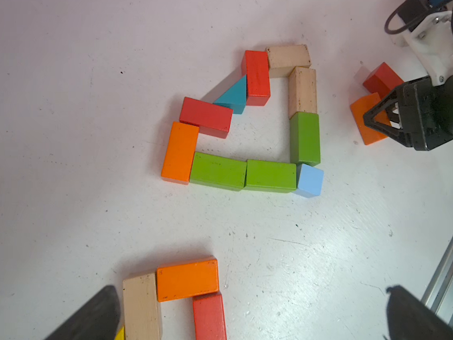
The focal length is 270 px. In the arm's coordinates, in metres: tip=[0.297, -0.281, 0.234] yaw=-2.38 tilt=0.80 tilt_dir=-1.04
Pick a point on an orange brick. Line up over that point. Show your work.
Orange brick: pixel (182, 143)
Spot straight below the gripper: (205, 261)
Offset right in the image ~ -0.031 m
Offset up in the image ~ 0.114 m
Image right, in the arm's axes = (cos(yaw), sin(yaw)) = (cos(-2.38), sin(-2.38)) = (-0.724, -0.690)
Image up, in the arm's axes = (-sin(yaw), cos(yaw)) = (0.690, -0.724)
Move = offset right * image right + offset up * image up = -0.031 * (-0.724, -0.690) + 0.114 * (0.690, -0.724) = (0.101, -0.061) m
Goal = tip + move = (0.297, -0.281) + (0.101, -0.061) = (0.398, -0.342) m
Length of the move = sqrt(0.101**2 + (-0.061)**2) = 0.118 m
Lined up before moving (within 0.02 m)? 0.118 >= 0.02, so no
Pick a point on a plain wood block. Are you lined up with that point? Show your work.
Plain wood block: pixel (286, 56)
Spot straight below the gripper: (205, 261)
Offset right in the image ~ 0.093 m
Offset up in the image ~ 0.234 m
Image right, in the arm's axes = (cos(yaw), sin(yaw)) = (cos(-2.38), sin(-2.38)) = (-0.724, -0.690)
Image up, in the arm's axes = (-sin(yaw), cos(yaw)) = (0.690, -0.724)
Move = offset right * image right + offset up * image up = 0.093 * (-0.724, -0.690) + 0.234 * (0.690, -0.724) = (0.094, -0.234) m
Goal = tip + move = (0.297, -0.281) + (0.094, -0.234) = (0.391, -0.515) m
Length of the move = sqrt(0.094**2 + (-0.234)**2) = 0.252 m
Lined up (within 0.02 m)? 0.252 >= 0.02, so no
